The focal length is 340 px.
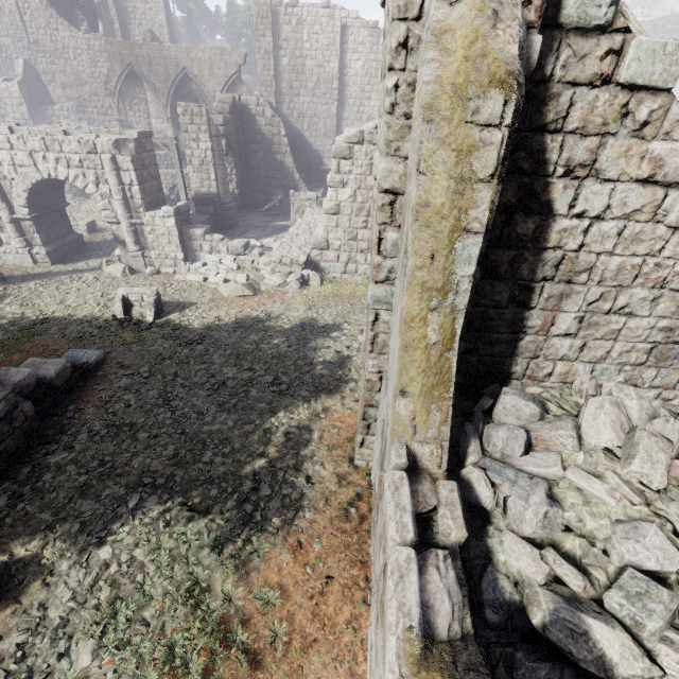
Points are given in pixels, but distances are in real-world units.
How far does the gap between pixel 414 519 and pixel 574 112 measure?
171 inches

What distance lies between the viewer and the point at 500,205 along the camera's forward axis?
4.02m

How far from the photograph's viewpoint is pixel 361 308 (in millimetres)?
12062

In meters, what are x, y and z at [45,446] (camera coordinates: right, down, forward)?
(-5.66, 2.05, 6.53)

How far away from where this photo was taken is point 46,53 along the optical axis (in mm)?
31422

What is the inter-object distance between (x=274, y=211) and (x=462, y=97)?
20.4 metres

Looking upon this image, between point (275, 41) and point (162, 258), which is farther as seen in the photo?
point (275, 41)

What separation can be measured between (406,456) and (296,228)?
13025mm

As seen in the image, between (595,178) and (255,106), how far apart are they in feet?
69.3

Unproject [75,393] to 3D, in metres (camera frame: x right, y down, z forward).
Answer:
(-6.07, 1.23, 7.82)

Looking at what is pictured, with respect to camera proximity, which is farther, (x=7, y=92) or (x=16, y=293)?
(x=7, y=92)

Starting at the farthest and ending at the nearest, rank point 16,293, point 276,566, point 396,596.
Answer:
1. point 16,293
2. point 276,566
3. point 396,596

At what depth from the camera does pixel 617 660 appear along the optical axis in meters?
2.61

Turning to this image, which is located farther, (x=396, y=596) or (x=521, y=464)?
(x=521, y=464)

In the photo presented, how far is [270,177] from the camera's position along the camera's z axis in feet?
71.2

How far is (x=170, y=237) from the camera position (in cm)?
1356

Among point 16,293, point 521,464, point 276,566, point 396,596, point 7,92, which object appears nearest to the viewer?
point 396,596

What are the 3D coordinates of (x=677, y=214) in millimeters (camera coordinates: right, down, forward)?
(3917, -1445, 3936)

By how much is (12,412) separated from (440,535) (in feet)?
24.3

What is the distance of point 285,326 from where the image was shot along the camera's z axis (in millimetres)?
10711

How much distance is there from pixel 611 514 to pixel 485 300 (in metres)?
2.71

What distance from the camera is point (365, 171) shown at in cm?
1212

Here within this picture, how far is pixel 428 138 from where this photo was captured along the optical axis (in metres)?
2.97
